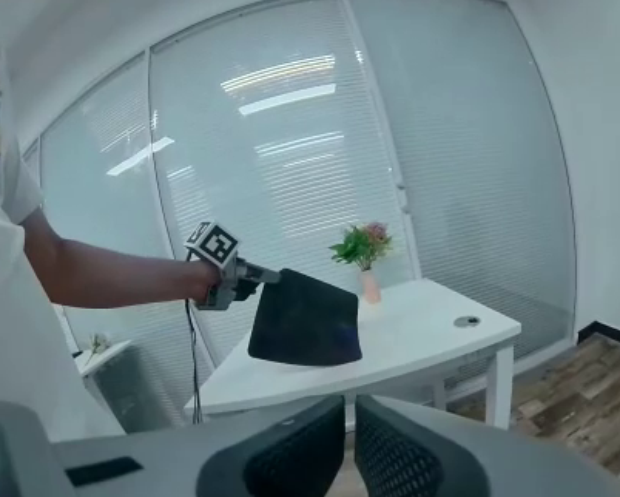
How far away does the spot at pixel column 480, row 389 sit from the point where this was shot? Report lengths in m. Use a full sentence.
In this image, the depth of the spot at pixel column 480, row 389 is roughly 0.979 metres.
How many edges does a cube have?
12 edges
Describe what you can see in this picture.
A person in a white top reaches in from the left, with a device carrying a black-and-white square marker at their hand and a dark flat object in front of it. Behind that is a white table with a pink vase of flowers and leaves. Large glass panels with blinds run along the back.
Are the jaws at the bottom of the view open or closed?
The gripper is closed, or very nearly so, with only a narrow gap between its jaws.
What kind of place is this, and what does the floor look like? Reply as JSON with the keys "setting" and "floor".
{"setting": "indoor room that looks like an office", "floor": "brown wood-look planks"}
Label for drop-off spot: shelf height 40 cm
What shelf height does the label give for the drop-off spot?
40 cm
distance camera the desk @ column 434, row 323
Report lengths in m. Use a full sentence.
Judging by eye, the desk @ column 434, row 323 is 0.532 metres from the camera.
